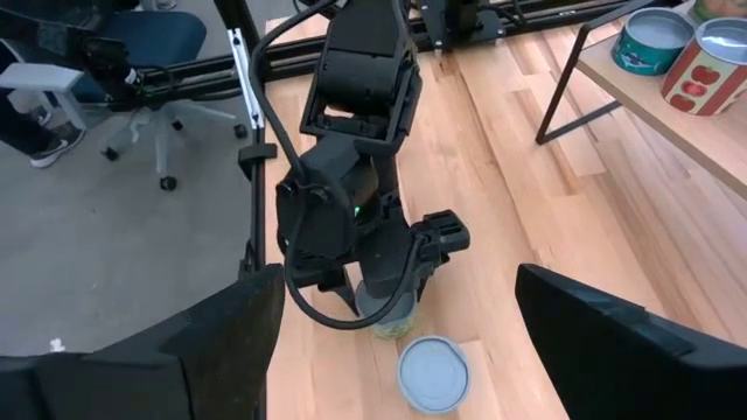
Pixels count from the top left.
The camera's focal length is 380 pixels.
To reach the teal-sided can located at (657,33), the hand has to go right.
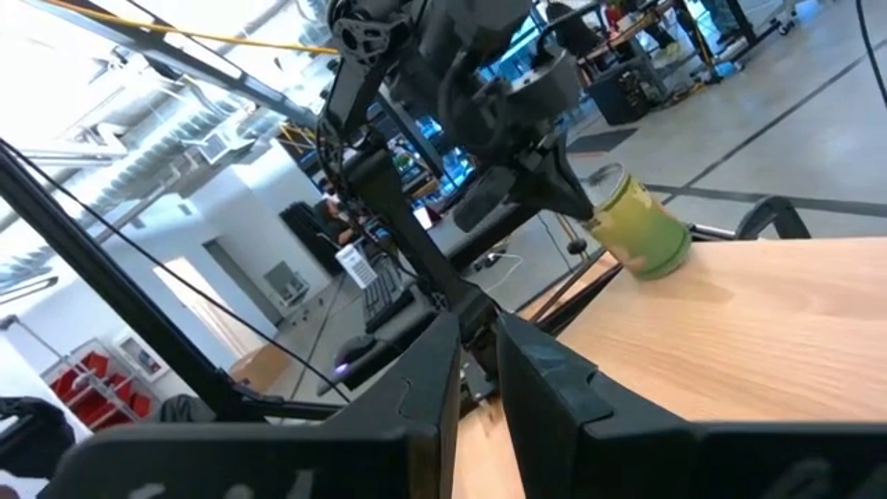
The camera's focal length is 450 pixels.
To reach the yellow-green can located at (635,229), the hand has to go right.
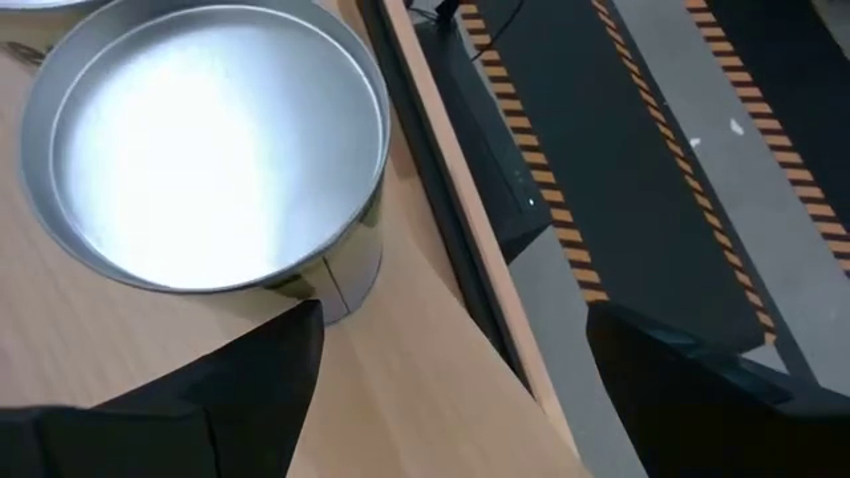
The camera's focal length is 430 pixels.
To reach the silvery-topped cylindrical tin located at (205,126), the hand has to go left.
